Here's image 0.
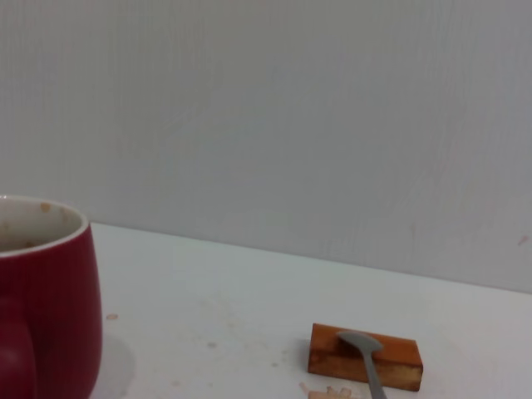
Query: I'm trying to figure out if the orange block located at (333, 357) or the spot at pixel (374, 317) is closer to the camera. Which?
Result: Weighing the orange block located at (333, 357) against the spot at pixel (374, 317) for camera distance, the nearer is the orange block located at (333, 357).
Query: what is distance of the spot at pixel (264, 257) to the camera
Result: Relative to the camera, the spot at pixel (264, 257) sits at a depth of 17.4in.
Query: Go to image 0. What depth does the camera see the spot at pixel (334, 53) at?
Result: Seen from the camera, the spot at pixel (334, 53) lies at a depth of 15.8in.
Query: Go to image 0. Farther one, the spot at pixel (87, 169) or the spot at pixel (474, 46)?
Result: Between the spot at pixel (87, 169) and the spot at pixel (474, 46), the greater distance from the camera belongs to the spot at pixel (87, 169).
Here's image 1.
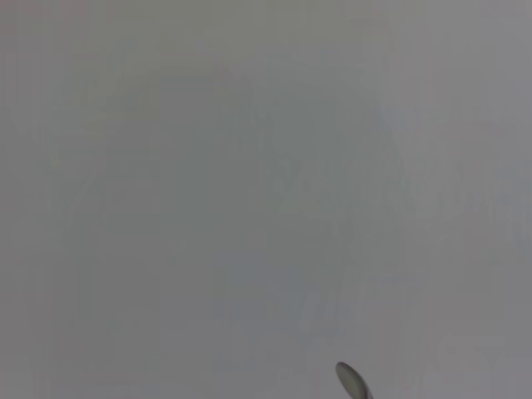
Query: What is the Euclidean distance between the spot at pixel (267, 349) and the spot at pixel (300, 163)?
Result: The 3D distance between the spot at pixel (267, 349) and the spot at pixel (300, 163) comes to 6.1in.
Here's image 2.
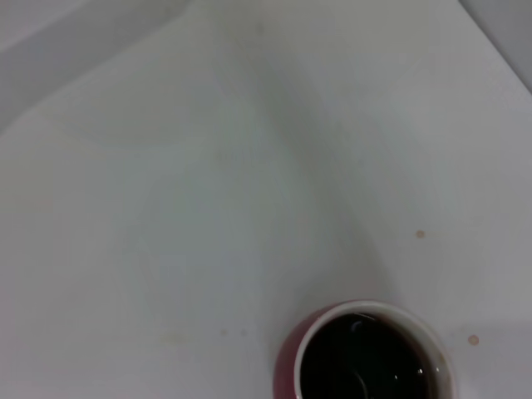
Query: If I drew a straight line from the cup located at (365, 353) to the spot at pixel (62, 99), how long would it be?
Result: The estimated distance from the spot at pixel (62, 99) to the cup located at (365, 353) is 11.3in.
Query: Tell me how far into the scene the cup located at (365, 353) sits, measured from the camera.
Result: By my estimate, the cup located at (365, 353) is 12.0in from the camera.
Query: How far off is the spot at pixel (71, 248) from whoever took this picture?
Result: From the lens, the spot at pixel (71, 248) is about 13.6in away.
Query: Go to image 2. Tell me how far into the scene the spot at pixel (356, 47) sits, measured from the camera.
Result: The photo places the spot at pixel (356, 47) at a depth of 16.7in.
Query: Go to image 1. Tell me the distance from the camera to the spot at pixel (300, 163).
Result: The spot at pixel (300, 163) sits 16.0in from the camera.
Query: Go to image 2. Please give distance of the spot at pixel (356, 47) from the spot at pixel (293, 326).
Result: The distance from the spot at pixel (356, 47) to the spot at pixel (293, 326) is 9.3in.
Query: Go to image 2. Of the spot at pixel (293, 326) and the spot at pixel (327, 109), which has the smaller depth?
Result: Weighing the spot at pixel (293, 326) against the spot at pixel (327, 109) for camera distance, the nearer is the spot at pixel (293, 326).
